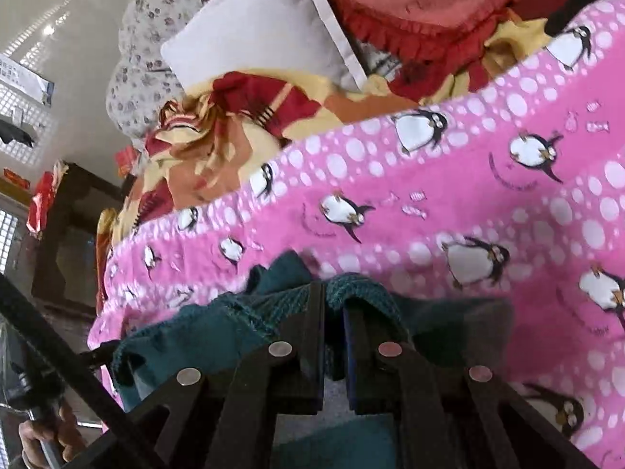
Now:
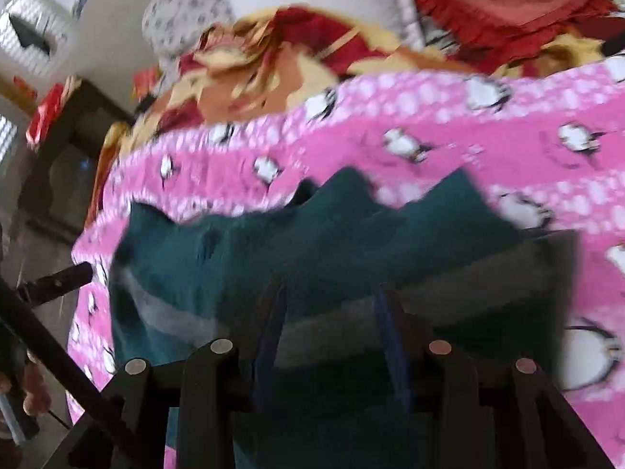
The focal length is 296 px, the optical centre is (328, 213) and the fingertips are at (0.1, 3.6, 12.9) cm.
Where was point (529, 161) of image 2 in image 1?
[478, 194]
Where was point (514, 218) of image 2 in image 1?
[464, 269]
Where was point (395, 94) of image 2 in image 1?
[324, 157]
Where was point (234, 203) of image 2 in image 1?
[210, 287]
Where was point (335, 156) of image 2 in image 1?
[280, 234]
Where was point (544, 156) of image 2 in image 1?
[495, 183]
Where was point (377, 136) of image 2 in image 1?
[315, 206]
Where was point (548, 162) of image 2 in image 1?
[500, 189]
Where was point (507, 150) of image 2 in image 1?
[451, 188]
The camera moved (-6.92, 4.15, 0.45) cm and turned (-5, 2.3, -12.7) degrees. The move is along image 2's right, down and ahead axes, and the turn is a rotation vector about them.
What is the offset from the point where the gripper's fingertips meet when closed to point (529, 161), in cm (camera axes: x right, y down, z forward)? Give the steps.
Same point in image 1: (478, 194)
Lens distortion: too large to triangulate
Depth ≈ 23.1 cm
Right of the camera ≈ 19.2 cm
Down from the camera ≈ -5.0 cm
Offset = (right, down, depth) − fingertips = (19.2, -5.0, 23.1) − (0.1, 3.6, 12.9) = (19.1, -8.6, 10.2) cm
Between the fingers? no
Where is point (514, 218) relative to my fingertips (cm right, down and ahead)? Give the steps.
Same point in image 1: (464, 269)
Lens distortion: too large to triangulate
Depth ≈ 21.0 cm
Right of the camera ≈ 15.5 cm
Down from the camera ≈ 0.4 cm
Offset = (right, down, depth) − fingertips = (15.5, 0.4, 21.0) − (0.1, 3.6, 12.9) = (15.4, -3.2, 8.1) cm
Between the fingers? no
